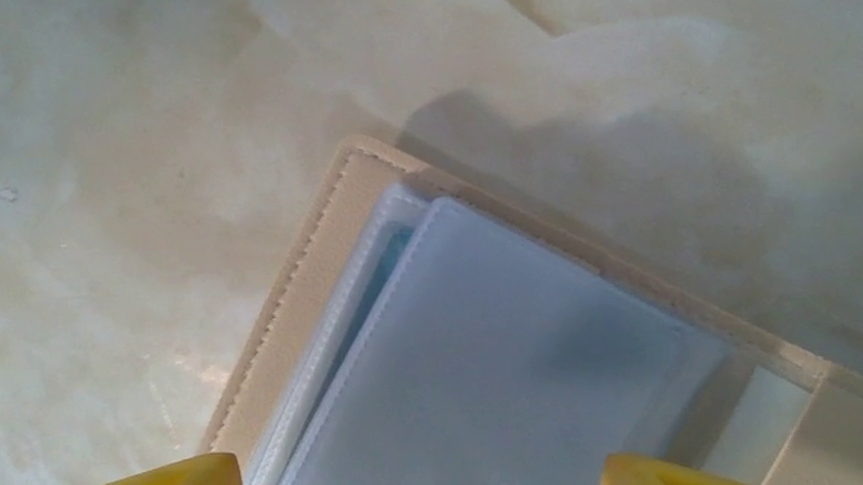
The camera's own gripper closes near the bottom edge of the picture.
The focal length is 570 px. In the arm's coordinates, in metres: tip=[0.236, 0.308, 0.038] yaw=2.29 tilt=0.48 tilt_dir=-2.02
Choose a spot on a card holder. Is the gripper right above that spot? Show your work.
Card holder: at (491, 407)
Where the gripper would land: (439, 450)
Gap right in the image: about 0.009 m
Gap up in the image: about 0.008 m
Image right, in the arm's axes = (cos(yaw), sin(yaw)) = (cos(2.29), sin(2.29)) = (-0.659, 0.752)
Image up, in the arm's axes = (-sin(yaw), cos(yaw)) = (-0.752, -0.659)
Move = gap right * image right + gap up * image up = 0.009 * (-0.659, 0.752) + 0.008 * (-0.752, -0.659) = (-0.012, 0.001) m
Goal = tip + move = (0.236, 0.308) + (-0.012, 0.001) = (0.224, 0.309) m
Distance to move = sqrt((-0.012)^2 + 0.001^2) = 0.012 m
Lined up (within 0.02 m)? 0.012 < 0.02, so yes
